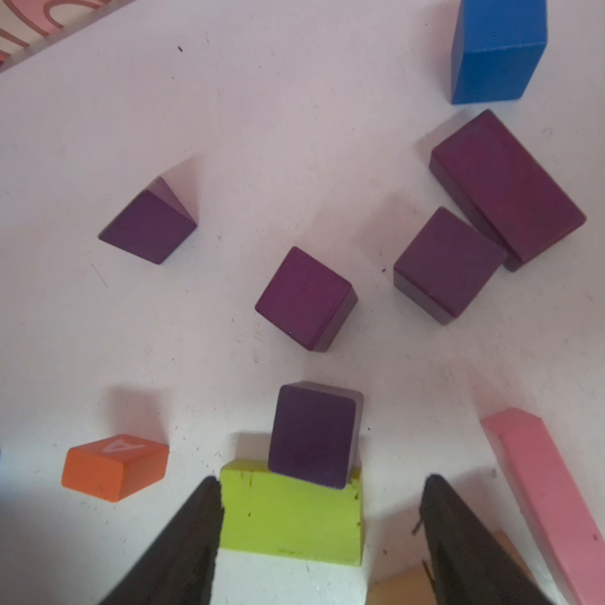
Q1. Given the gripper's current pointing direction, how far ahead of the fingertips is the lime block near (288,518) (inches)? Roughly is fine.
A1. about 1 inch

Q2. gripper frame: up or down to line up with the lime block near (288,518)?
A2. down

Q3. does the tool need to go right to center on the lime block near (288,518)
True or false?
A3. false

